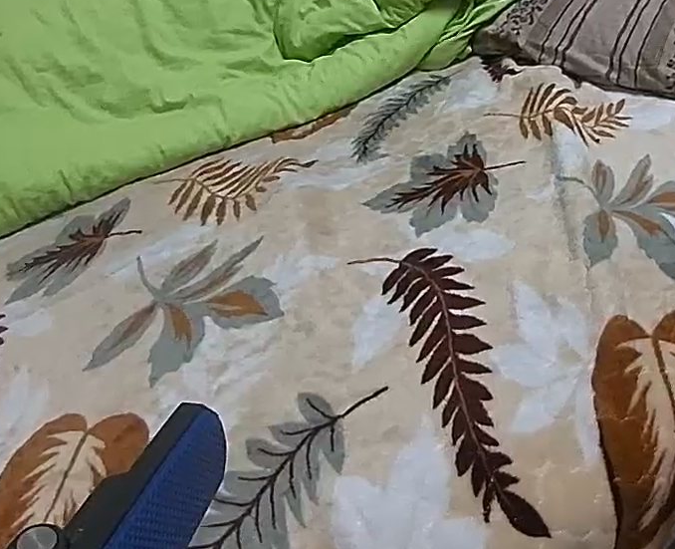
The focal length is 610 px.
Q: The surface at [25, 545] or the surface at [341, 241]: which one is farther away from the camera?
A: The surface at [341, 241].
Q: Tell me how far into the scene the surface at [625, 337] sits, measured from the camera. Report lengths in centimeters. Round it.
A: Approx. 33 cm.
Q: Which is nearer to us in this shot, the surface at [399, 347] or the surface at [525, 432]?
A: The surface at [525, 432].
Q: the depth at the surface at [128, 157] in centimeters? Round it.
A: Approx. 65 cm.
